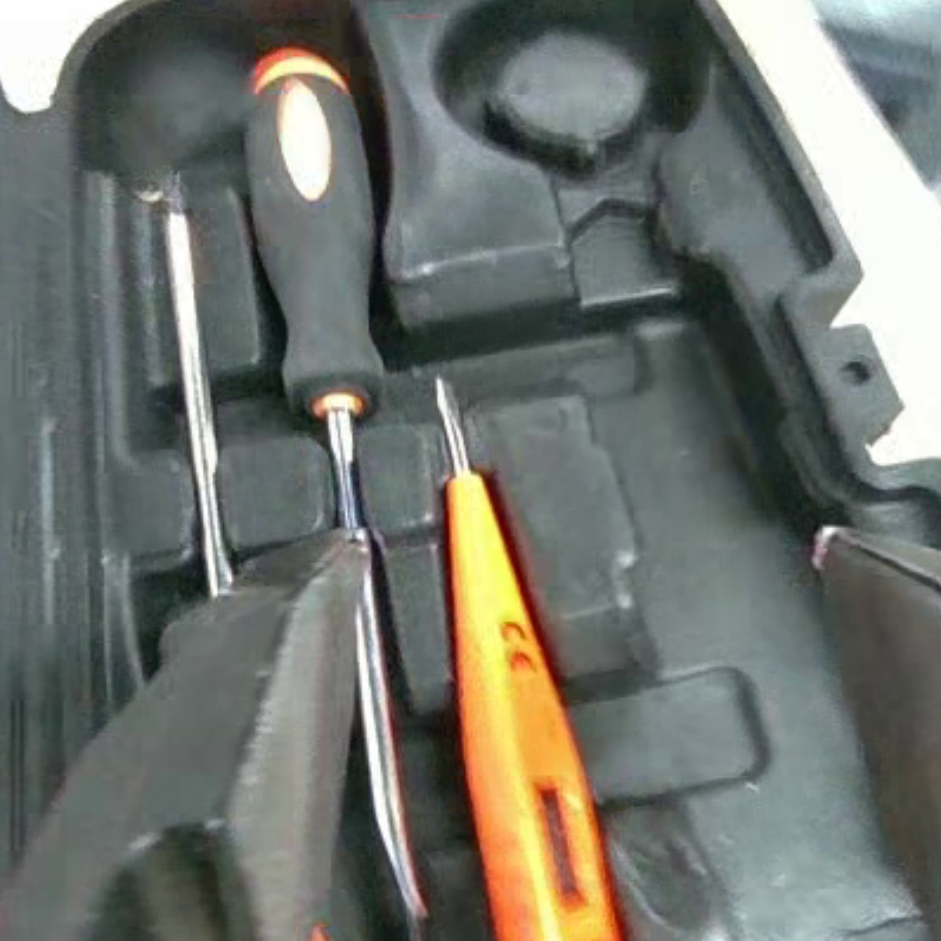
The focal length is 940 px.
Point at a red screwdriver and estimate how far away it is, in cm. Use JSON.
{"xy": [521, 795], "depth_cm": 13.3}
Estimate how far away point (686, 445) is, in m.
0.177
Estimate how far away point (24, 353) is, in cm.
15.9
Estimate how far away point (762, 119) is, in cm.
18.4
